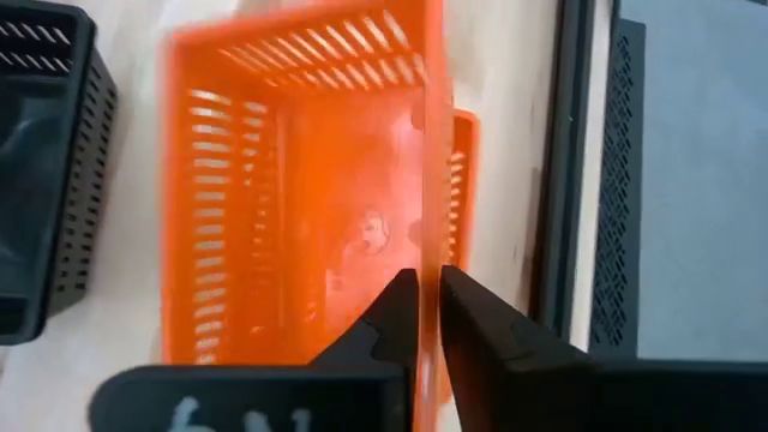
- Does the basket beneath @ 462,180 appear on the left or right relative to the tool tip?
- Right.
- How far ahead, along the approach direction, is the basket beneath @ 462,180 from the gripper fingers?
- Approx. 12.3 cm.
